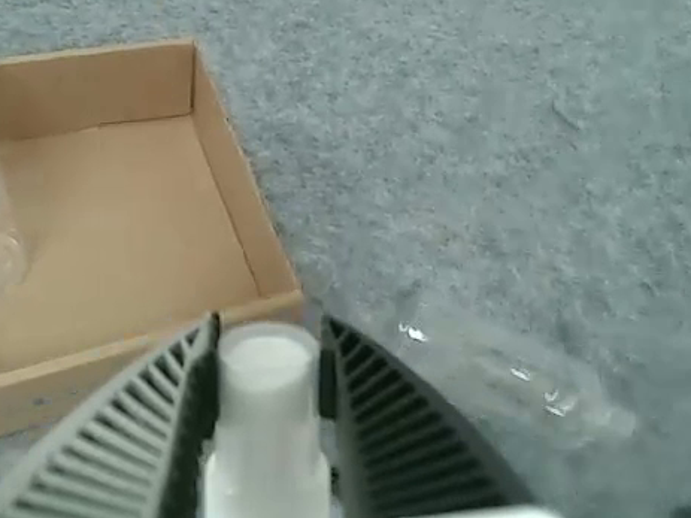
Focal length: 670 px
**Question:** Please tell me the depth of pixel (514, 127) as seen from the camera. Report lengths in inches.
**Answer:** ~14.1in

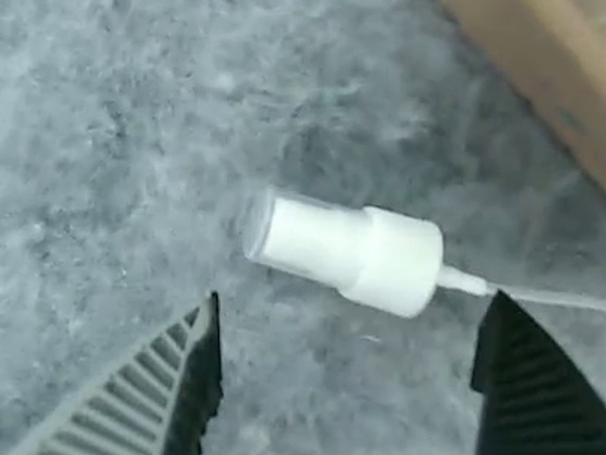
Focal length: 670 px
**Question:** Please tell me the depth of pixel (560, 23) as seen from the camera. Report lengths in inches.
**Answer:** ~4.0in

